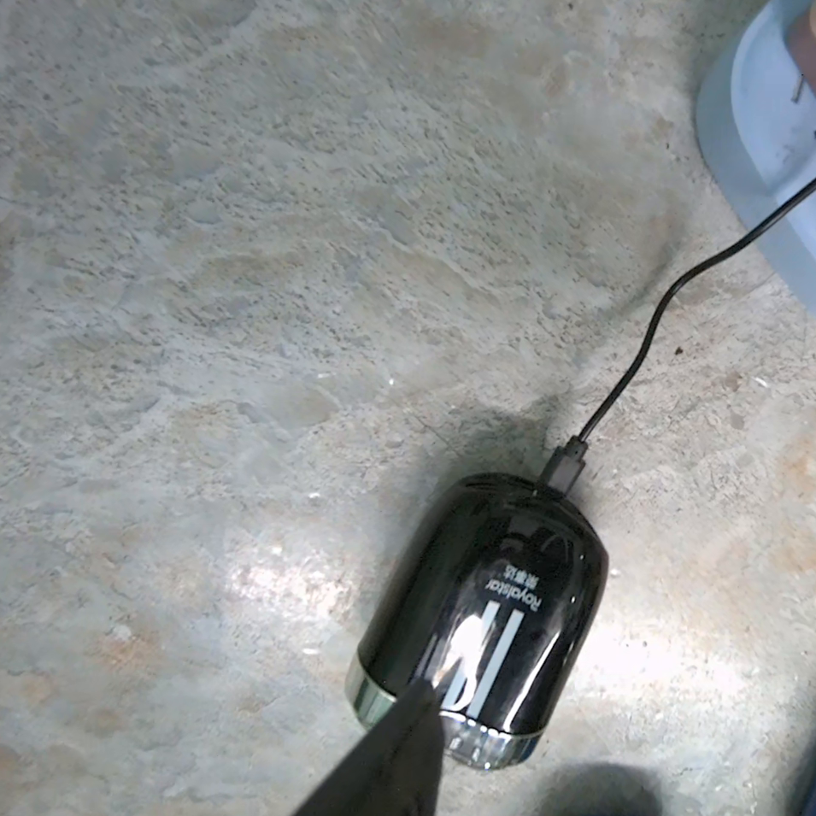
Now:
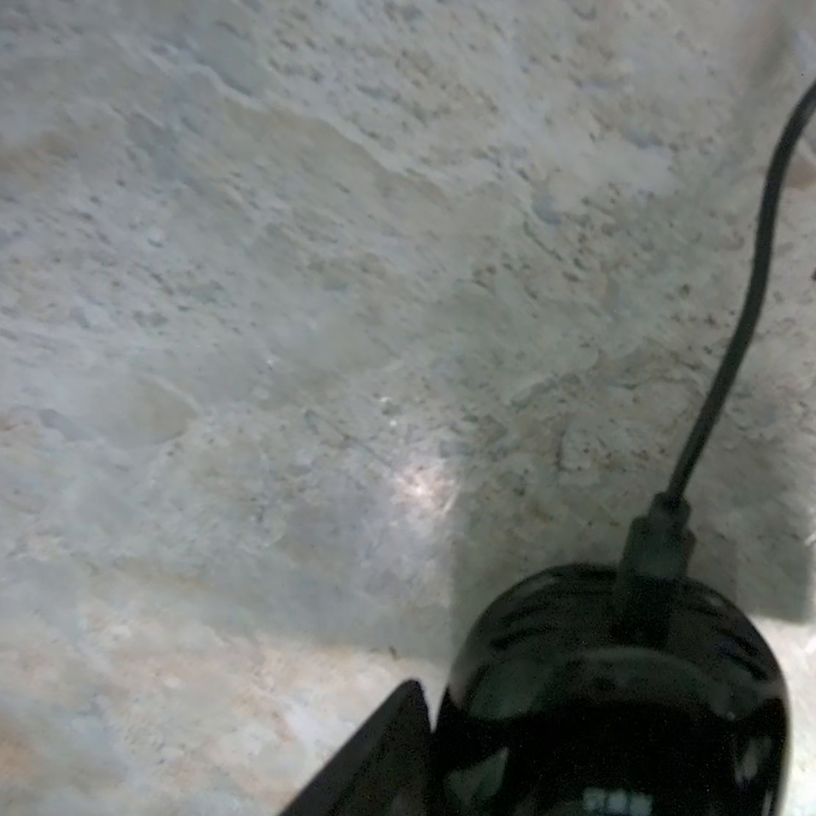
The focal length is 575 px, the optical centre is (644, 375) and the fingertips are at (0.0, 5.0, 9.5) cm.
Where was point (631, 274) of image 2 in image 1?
[588, 346]
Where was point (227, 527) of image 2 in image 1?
[341, 480]
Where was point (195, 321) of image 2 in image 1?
[349, 356]
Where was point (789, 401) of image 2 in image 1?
[663, 415]
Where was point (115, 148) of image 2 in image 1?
[326, 263]
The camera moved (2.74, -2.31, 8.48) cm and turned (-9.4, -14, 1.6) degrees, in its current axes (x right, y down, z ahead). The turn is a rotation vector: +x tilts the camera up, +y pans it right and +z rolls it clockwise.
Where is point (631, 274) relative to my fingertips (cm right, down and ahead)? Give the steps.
Same point in image 1: (588, 346)
Lens distortion: small
Corrected for the turn = (588, 346) rotated by (9.4, 14, -1.6) degrees = (728, 248)
Shift in x = 728 - 631 = 97 px
Pixels from centre = 728 - 644 = 84 px
Depth = (focal length · move right - pixels from centre · move ahead) / shift = (575 · 2.74 - 84 · 8.48) / 97 = (1575.5 - 712.32) / 97 = 863.18 / 97 = 8.9 cm
Right of the camera = (x - centre x) · depth / focal length = (631 - 644) · 8.9 / 575 = -0.2 cm
Down from the camera = (y - centre y) · depth / focal length = (274 - 375) · 8.9 / 575 = -1.6 cm
Offset = (right, down, depth) - fingertips = (-0.2, -1.6, 8.9) - (0.0, 5.0, 9.5) = (-0.2, -6.6, -0.6) cm
If I closed now, would that point be between the fingertips? no
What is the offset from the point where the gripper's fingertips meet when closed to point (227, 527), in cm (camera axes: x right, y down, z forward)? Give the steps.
Same point in image 1: (341, 480)
Lens distortion: small
Corrected for the turn = (341, 480) rotated by (9.4, 14, -1.6) degrees = (508, 385)
Shift in x = 508 - 227 = 281 px
Pixels from centre = 508 - 644 = -136 px
Depth = (focal length · move right - pixels from centre · move ahead) / shift = (575 · 2.74 - (-136) · 8.48) / 281 = (1575.5 - (-1153.28)) / 281 = 2728.78 / 281 = 9.7 cm
Right of the camera ≈ -7.0 cm
Down from the camera ≈ 2.4 cm
Offset = (right, down, depth) - fingertips = (-7.0, 2.4, 9.7) - (0.0, 5.0, 9.5) = (-7.0, -2.6, 0.2) cm
If I closed now, would that point be between the fingertips? no
